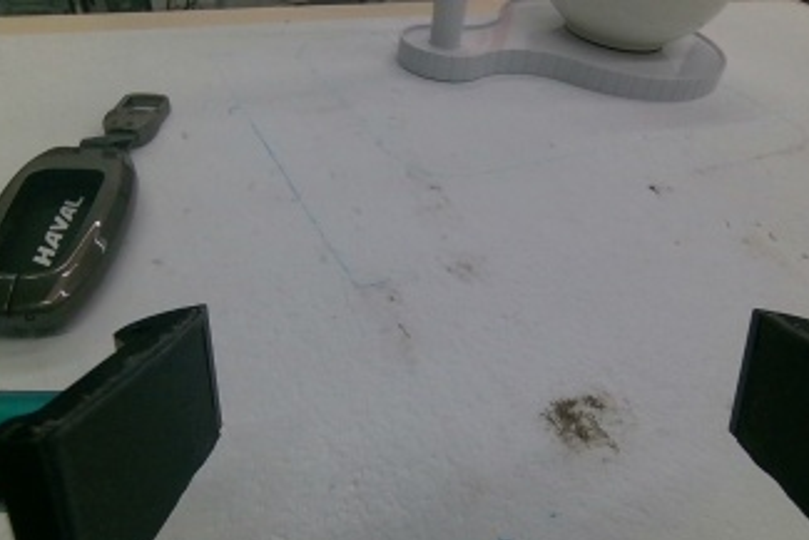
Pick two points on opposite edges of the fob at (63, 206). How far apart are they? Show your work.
Real size ~ 4.4 cm
Edge pixels: (11, 180), (122, 236)
Size in pixels = sqrt((122 - 11)**2 + (236 - 180)**2) = 124 px
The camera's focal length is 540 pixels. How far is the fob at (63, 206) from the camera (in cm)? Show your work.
Depth = focal length * real size / size in pixels = 540 * 4.4 / 124 = 19.2 cm
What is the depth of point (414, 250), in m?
0.21
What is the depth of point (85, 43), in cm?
31.1
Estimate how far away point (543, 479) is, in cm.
15.2
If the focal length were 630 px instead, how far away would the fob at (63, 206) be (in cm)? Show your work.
Depth = focal length * real size / size in pixels = 630 * 4.4 / 124 = 22.4 cm
